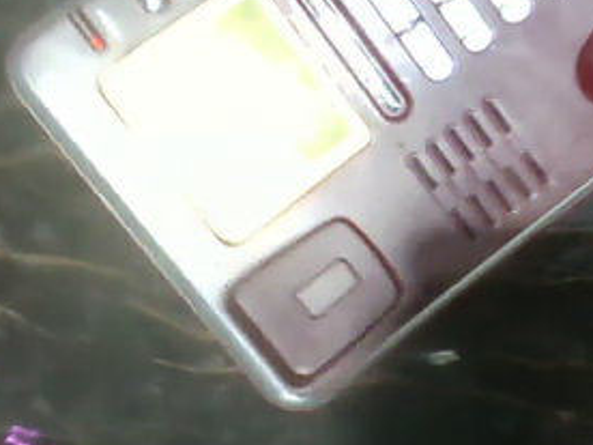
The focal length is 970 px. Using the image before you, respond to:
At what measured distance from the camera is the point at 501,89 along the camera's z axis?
0.362 meters

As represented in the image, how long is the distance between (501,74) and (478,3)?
1.08 inches

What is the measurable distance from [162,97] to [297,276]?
0.080 m

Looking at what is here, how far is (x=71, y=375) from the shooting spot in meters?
0.454

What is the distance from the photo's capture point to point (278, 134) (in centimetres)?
36.1

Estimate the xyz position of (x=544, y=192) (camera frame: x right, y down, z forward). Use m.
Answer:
(0.094, -0.012, 0.364)

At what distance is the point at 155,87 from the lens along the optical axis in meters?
0.361

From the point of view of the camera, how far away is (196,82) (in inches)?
14.20

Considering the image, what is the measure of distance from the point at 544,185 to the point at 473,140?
0.107ft

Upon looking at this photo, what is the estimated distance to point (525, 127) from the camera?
1.190 ft

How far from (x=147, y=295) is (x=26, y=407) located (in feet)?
0.255

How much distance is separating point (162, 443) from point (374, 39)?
0.211m

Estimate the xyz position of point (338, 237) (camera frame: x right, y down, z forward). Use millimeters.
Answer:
(15, 6, 364)

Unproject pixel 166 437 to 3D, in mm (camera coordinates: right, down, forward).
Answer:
(-58, 97, 452)

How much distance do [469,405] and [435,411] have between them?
0.051 ft

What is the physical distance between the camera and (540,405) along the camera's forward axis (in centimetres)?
41.8

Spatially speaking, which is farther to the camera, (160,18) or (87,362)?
(87,362)

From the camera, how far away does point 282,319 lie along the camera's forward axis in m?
0.366

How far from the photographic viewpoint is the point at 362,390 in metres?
0.431

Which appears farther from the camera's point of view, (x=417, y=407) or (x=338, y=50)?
(x=417, y=407)

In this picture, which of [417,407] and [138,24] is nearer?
[138,24]
